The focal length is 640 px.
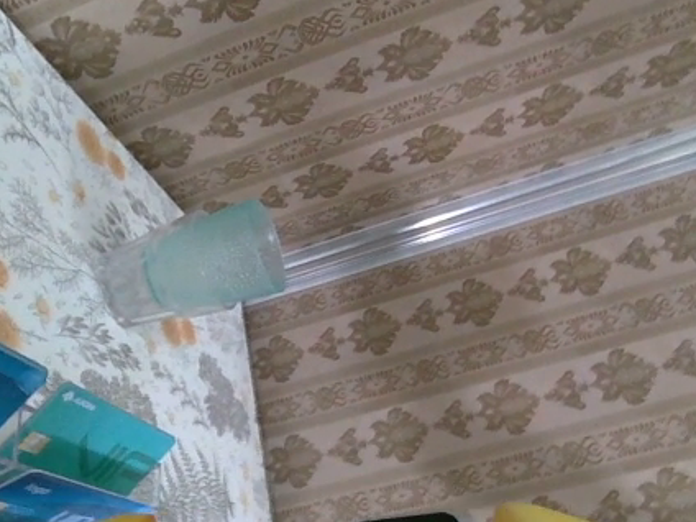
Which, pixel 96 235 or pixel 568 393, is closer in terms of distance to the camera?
pixel 96 235

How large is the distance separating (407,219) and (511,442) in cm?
31.6

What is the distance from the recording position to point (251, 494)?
0.669 meters

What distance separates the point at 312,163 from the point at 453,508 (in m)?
0.426

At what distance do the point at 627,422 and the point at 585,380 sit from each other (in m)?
0.065

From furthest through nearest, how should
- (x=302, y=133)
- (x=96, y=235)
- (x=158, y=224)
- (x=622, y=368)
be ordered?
(x=622, y=368), (x=302, y=133), (x=158, y=224), (x=96, y=235)

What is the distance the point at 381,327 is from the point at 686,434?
36.9cm

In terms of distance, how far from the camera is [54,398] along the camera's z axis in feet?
0.737

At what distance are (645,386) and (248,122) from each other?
0.527 meters

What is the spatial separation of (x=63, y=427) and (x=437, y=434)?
1.929ft

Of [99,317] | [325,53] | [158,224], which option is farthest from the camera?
[158,224]

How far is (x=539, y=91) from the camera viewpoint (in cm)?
71.7

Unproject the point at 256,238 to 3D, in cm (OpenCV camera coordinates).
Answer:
(-6.9, -1.6, 48.0)

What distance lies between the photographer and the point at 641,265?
797mm

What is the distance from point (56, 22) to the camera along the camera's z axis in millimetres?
516

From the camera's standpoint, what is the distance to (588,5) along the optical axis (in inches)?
24.84

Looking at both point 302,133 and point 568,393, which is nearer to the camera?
point 302,133

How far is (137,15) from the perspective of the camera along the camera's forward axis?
20.86 inches

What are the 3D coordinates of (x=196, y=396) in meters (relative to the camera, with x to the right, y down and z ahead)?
(-0.148, 0.132, 0.610)

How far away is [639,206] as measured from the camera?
0.832 m

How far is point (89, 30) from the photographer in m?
0.529

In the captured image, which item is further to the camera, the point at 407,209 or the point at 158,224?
the point at 407,209

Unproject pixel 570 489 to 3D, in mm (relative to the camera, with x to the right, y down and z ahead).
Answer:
(245, 252, 699)
